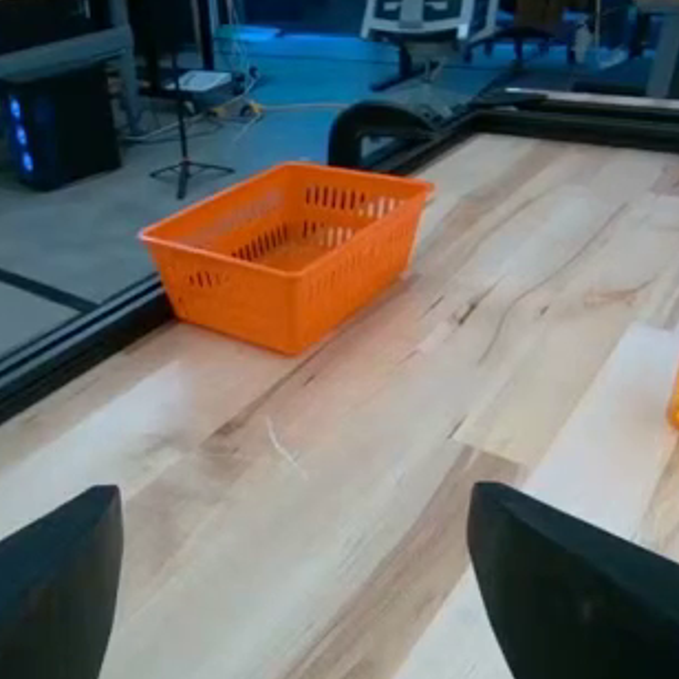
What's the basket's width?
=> ~165 mm
